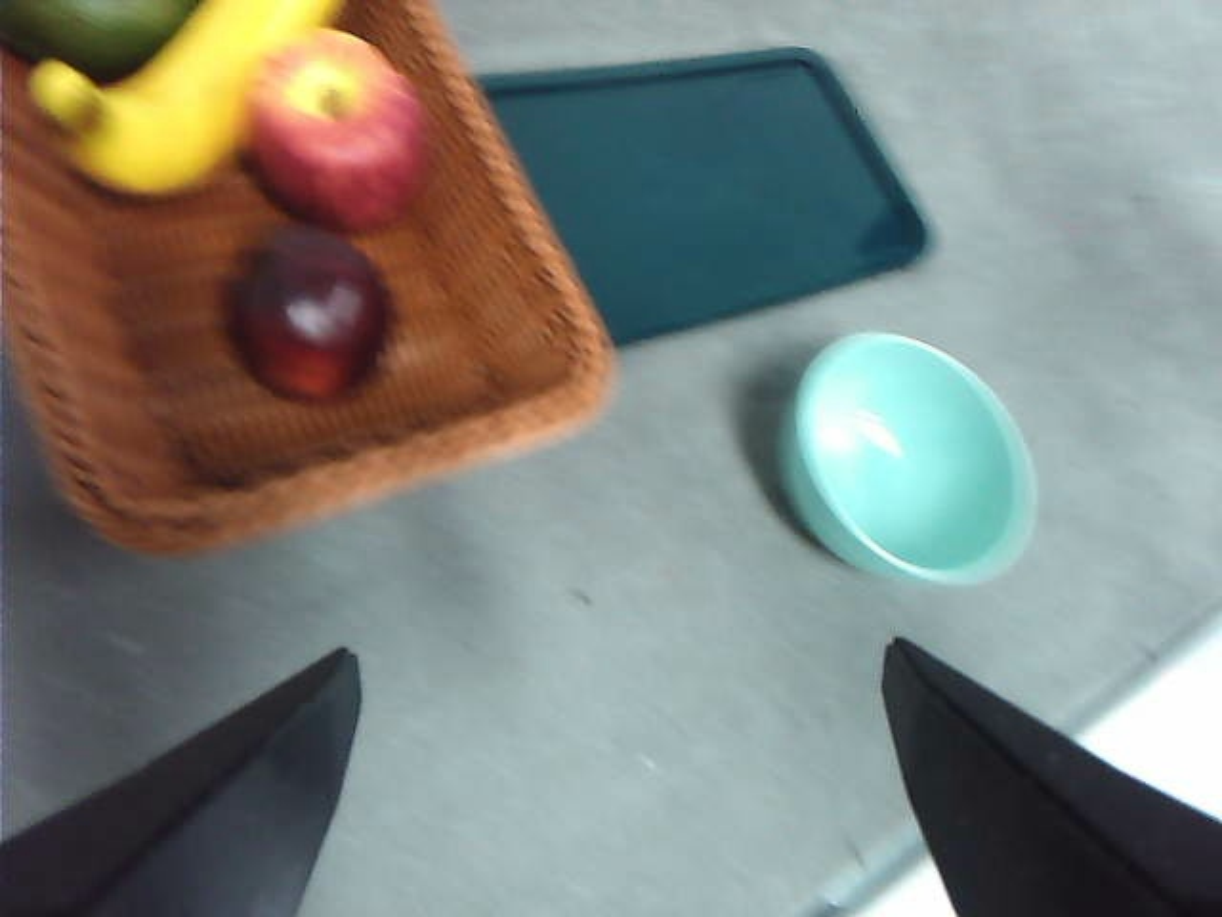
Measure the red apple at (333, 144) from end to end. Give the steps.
True span ≈ 7.0 cm
Edges: (295, 209), (385, 58)
Apparent span = √((385 - 295)² + (209 - 58)²) = 176 px
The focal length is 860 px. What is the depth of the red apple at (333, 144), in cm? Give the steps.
Depth = focal length × true span / apparent span = 860 × 7.0 / 176 = 34.2 cm
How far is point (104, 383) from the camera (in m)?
0.302
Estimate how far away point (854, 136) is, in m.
0.553
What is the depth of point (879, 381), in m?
0.443
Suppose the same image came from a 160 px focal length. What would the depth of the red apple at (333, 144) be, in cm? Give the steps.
Depth = focal length × true span / apparent span = 160 × 7.0 / 176 = 6.4 cm
